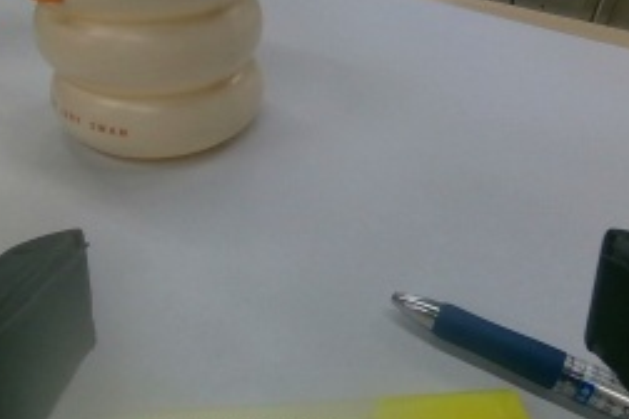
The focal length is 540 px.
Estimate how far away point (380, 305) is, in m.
0.187
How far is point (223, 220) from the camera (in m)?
0.220
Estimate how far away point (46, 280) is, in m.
0.075
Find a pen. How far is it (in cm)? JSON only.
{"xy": [562, 372], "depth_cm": 15.7}
